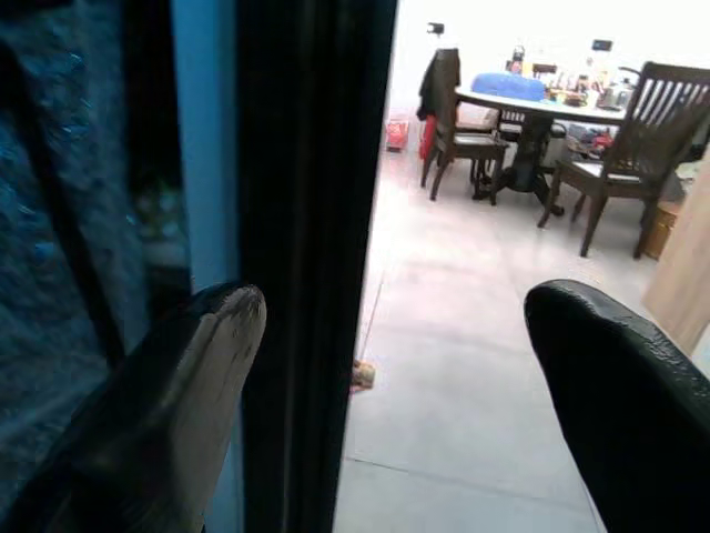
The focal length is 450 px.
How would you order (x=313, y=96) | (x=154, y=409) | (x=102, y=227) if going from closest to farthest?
(x=154, y=409), (x=313, y=96), (x=102, y=227)

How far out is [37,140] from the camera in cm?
20.3

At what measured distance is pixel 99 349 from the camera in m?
0.25

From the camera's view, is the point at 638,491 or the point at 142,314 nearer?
the point at 638,491

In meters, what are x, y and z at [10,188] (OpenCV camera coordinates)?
(-0.159, -0.035, 0.206)

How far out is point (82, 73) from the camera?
202mm

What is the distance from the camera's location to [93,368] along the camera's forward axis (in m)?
0.25

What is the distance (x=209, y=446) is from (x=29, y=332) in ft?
0.70

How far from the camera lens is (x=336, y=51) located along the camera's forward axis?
0.18 m

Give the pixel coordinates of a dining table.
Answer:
(533,106)

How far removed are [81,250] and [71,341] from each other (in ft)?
0.17

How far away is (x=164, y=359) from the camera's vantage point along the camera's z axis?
0.216ft

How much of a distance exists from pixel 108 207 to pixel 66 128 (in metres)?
0.04

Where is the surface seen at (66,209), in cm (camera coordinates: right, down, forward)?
(-14.2, -2.7, 22.0)

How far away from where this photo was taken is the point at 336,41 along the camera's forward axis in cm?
17.9

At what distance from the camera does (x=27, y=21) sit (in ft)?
0.61

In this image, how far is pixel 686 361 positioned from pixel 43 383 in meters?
0.28

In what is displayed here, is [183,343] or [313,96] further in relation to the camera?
[313,96]
